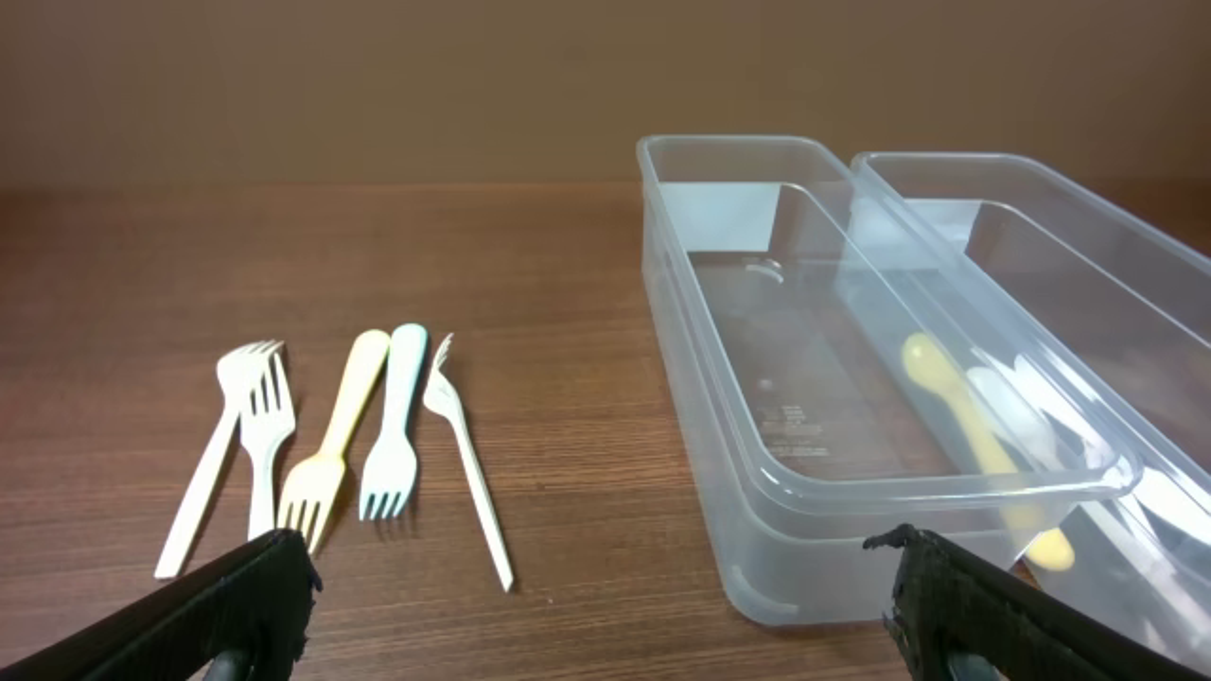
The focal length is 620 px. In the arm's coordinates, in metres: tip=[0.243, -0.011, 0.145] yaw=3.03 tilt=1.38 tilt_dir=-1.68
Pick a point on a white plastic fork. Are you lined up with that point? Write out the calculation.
White plastic fork: pixel (267, 415)
Spot straight below the gripper: below the picture
Gap right in the picture: about -0.179 m
Gap up in the picture: about 0.183 m
Picture right, in the arm's axes = (cos(yaw), sin(yaw)) = (cos(3.03), sin(3.03)) = (-0.994, 0.111)
Picture up, in the arm's axes = (-sin(yaw), cos(yaw)) = (-0.111, -0.994)
Move = gap right * picture right + gap up * picture up = -0.179 * (-0.994, 0.111) + 0.183 * (-0.111, -0.994) = (0.158, -0.202) m
Goal = tip + move = (0.243, -0.011) + (0.158, -0.202) = (0.401, -0.213) m
Length of the move = sqrt(0.158^2 + (-0.202)^2) = 0.256 m
Lined up (within 0.02 m)? 0.256 >= 0.02, so no
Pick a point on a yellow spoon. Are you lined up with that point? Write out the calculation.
Yellow spoon: pixel (935, 375)
Spot straight below the gripper: below the picture
Gap right in the picture: about 0.179 m
Gap up in the picture: about 0.196 m
Picture right, in the arm's axes = (cos(yaw), sin(yaw)) = (cos(3.03), sin(3.03)) = (-0.994, 0.111)
Picture up, in the arm's axes = (-sin(yaw), cos(yaw)) = (-0.111, -0.994)
Move = gap right * picture right + gap up * picture up = 0.179 * (-0.994, 0.111) + 0.196 * (-0.111, -0.994) = (-0.200, -0.175) m
Goal = tip + move = (0.243, -0.011) + (-0.200, -0.175) = (0.043, -0.186) m
Length of the move = sqrt((-0.200)^2 + (-0.175)^2) = 0.266 m
Lined up (within 0.02 m)? 0.266 >= 0.02, so no
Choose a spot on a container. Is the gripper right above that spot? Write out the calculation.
Container: pixel (818, 320)
Spot straight below the gripper: below the picture
Gap right in the picture: about 0.151 m
Gap up in the picture: about 0.295 m
Picture right, in the arm's axes = (cos(yaw), sin(yaw)) = (cos(3.03), sin(3.03)) = (-0.994, 0.111)
Picture up, in the arm's axes = (-sin(yaw), cos(yaw)) = (-0.111, -0.994)
Move = gap right * picture right + gap up * picture up = 0.151 * (-0.994, 0.111) + 0.295 * (-0.111, -0.994) = (-0.183, -0.276) m
Goal = tip + move = (0.243, -0.011) + (-0.183, -0.276) = (0.060, -0.287) m
Length of the move = sqrt((-0.183)^2 + (-0.276)^2) = 0.331 m
Lined up (within 0.02 m)? 0.331 >= 0.02, so no
